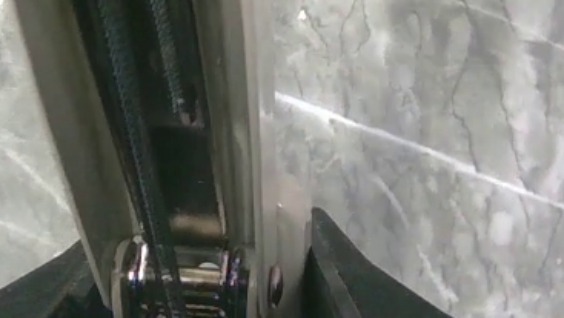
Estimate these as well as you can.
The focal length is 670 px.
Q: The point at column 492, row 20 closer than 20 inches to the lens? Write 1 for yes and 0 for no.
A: 1
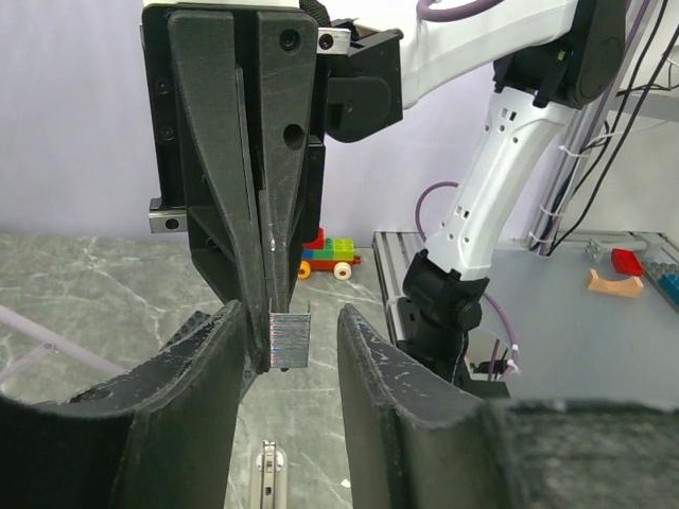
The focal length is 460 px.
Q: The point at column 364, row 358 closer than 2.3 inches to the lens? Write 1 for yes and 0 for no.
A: 0
